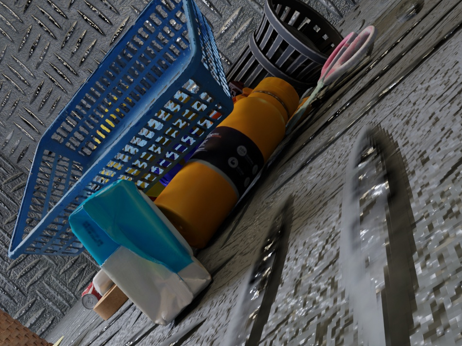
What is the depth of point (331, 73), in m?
0.556
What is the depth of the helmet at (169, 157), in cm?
78.9
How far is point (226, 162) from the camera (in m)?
0.497
